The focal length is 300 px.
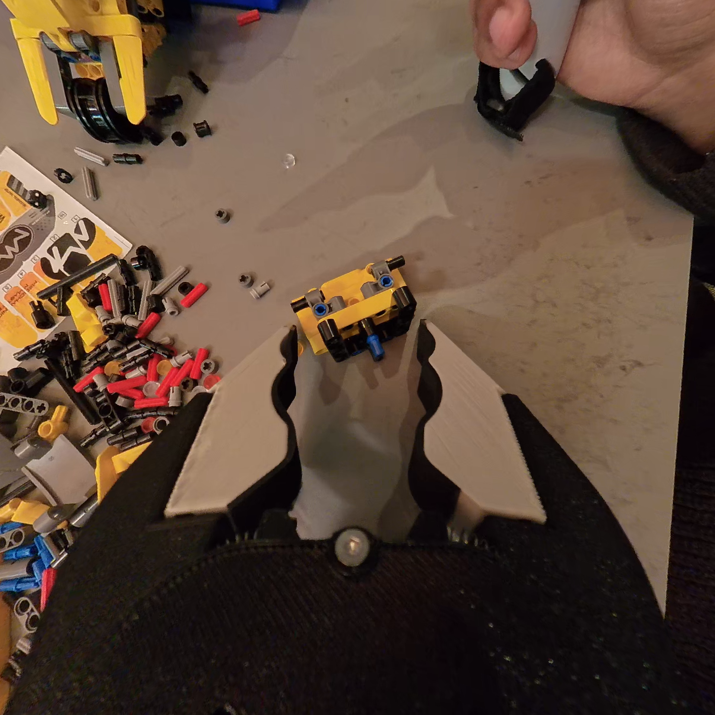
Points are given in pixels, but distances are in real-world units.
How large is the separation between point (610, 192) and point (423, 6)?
180 millimetres

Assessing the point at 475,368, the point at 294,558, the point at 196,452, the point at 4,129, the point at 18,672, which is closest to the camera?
the point at 294,558

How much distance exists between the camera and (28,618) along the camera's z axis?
0.419 feet

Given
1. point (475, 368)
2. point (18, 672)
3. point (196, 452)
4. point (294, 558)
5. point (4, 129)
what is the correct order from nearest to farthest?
point (294, 558), point (196, 452), point (475, 368), point (18, 672), point (4, 129)

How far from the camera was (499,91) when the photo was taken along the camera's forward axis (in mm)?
161

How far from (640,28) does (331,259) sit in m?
0.158

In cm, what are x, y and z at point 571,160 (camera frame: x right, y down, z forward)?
(12.1, -11.1, 16.9)

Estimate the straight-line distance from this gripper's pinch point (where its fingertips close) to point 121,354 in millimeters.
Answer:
124

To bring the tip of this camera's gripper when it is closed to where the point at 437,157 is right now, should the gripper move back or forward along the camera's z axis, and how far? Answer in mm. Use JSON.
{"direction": "forward", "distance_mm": 24}

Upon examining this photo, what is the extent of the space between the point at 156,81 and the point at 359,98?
142mm

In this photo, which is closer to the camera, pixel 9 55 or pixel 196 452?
pixel 196 452

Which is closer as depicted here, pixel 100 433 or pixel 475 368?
pixel 475 368

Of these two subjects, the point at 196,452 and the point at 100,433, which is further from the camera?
the point at 100,433

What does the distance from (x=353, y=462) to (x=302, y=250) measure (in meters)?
0.116

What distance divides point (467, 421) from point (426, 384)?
0.023 meters

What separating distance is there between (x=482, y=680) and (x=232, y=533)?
0.048m

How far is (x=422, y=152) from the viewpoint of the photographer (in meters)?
0.178

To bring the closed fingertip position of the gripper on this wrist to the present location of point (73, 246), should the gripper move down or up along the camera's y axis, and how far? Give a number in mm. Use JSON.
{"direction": "up", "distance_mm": 52}

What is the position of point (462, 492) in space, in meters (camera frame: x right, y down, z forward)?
(0.023, 0.029, 0.065)

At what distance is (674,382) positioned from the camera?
0.454 ft

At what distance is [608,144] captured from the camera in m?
0.170

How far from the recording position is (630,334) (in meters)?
0.145

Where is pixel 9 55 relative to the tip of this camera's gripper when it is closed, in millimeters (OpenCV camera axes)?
(-256, -208, 68)

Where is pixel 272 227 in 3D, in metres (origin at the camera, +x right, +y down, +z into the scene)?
(-0.049, -0.075, 0.173)

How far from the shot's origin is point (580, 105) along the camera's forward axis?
0.579 ft

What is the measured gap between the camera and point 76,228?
18.2cm

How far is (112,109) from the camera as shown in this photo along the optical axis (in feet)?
0.565
